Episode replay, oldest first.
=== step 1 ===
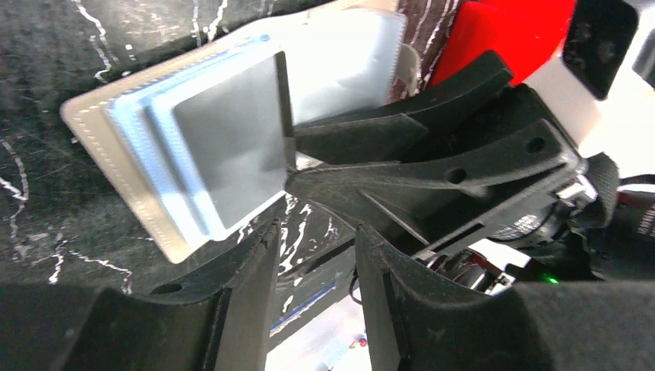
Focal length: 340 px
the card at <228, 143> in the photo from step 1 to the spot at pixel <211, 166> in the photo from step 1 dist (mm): 13
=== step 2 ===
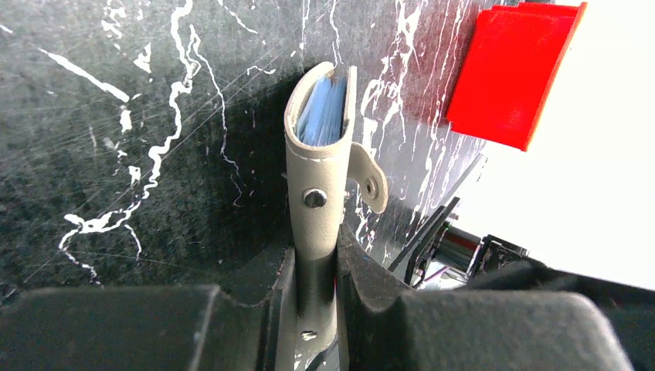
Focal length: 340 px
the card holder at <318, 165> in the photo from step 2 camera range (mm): 87
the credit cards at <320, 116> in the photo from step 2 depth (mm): 104
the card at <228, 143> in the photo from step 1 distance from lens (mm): 154
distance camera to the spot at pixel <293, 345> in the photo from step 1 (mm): 458
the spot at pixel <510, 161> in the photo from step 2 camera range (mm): 684
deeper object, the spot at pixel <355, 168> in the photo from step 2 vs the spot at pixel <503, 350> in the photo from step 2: spot at pixel <355, 168> in the photo from step 2
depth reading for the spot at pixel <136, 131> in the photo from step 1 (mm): 123
